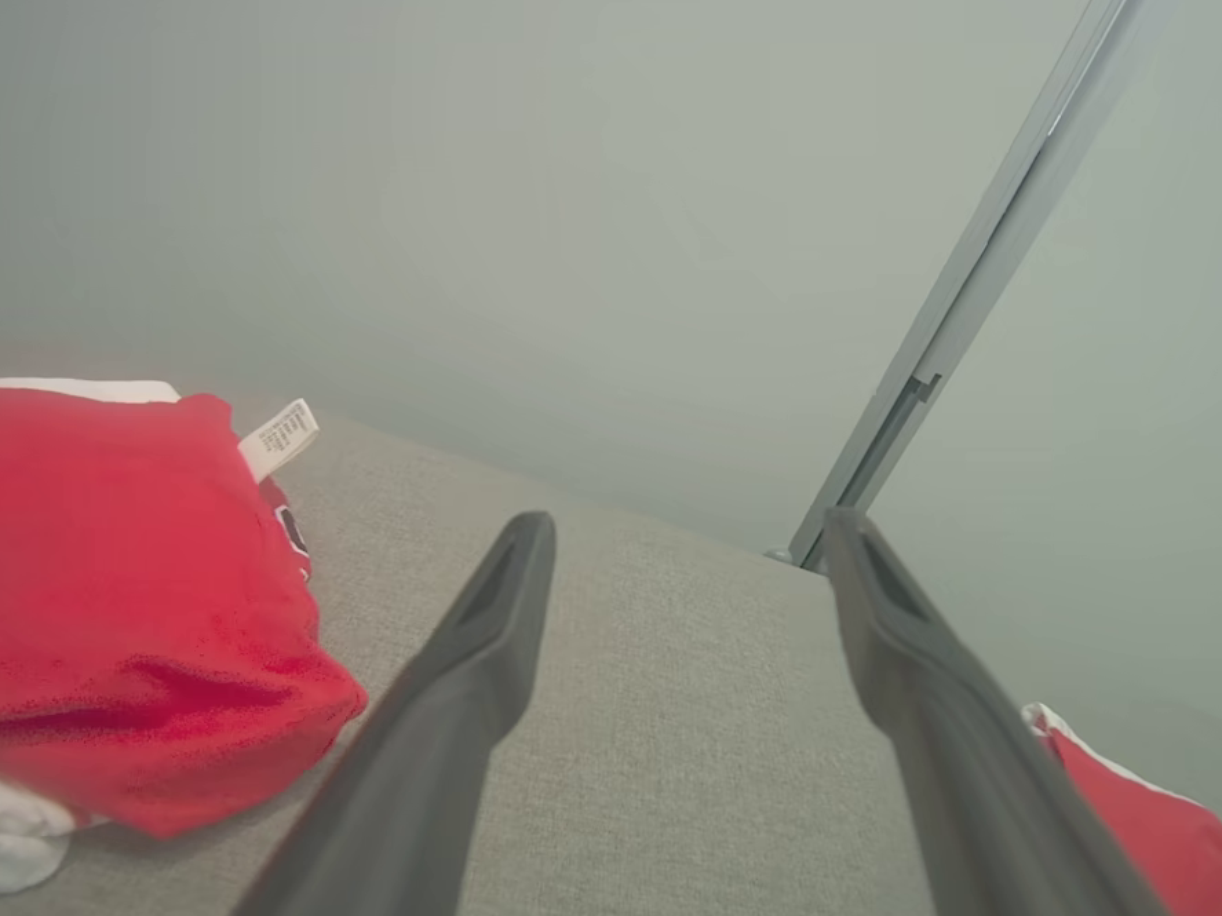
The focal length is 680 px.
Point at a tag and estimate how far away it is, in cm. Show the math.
Pixel: (287, 434)
Edges: (248, 463), (312, 415)
Apparent size = √((312 − 248)² + (463 − 415)²) = 80 px
Real size ≈ 3.0 cm
Depth = focal length × real size / apparent size = 680 × 3.0 / 80 = 25.5 cm
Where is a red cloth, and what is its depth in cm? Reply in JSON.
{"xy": [72, 620], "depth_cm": 17.4}
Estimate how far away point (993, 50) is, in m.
0.607
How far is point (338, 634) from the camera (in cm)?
26.8
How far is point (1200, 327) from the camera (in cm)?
74.9
